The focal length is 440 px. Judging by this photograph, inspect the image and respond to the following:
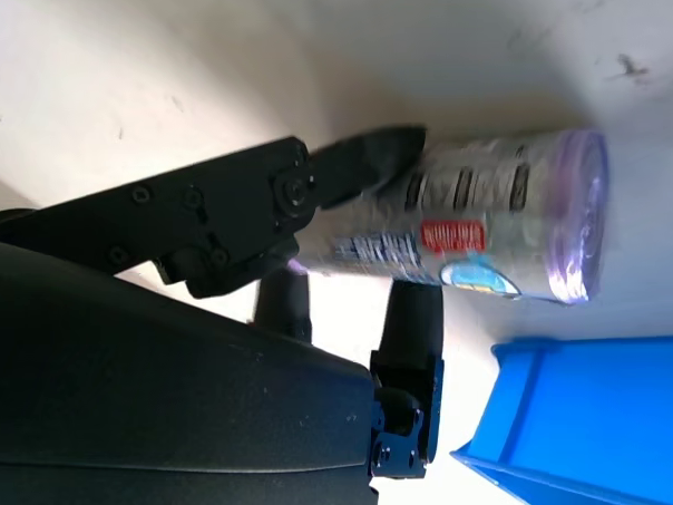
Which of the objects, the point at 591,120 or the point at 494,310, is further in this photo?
the point at 494,310

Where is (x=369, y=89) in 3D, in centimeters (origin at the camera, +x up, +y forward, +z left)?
(5.8, 15.6, -1.2)

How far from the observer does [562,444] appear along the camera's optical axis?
0.179 metres

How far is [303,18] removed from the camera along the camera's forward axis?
0.479ft

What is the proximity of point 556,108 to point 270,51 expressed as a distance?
0.335 ft

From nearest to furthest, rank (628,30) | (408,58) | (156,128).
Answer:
(628,30), (408,58), (156,128)

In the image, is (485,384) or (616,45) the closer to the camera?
(616,45)

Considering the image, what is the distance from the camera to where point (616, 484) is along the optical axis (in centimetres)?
15.2

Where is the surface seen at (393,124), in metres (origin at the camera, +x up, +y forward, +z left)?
(0.047, 0.161, -0.021)

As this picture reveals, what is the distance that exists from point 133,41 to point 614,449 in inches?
10.38

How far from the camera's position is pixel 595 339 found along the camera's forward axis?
0.204 m

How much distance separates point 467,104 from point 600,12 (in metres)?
0.043

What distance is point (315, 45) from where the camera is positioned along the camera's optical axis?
15.2 cm

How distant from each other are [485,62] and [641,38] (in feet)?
0.126

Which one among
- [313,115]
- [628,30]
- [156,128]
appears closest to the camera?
[628,30]

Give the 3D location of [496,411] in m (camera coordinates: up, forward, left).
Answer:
(-0.080, 0.218, -0.081)

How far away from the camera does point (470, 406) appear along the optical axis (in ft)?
1.149

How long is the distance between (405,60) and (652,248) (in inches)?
4.24

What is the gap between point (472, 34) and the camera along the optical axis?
12.4 cm

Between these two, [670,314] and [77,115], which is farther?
[77,115]

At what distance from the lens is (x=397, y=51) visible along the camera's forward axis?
0.139 meters

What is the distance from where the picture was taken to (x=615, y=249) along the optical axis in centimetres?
15.8
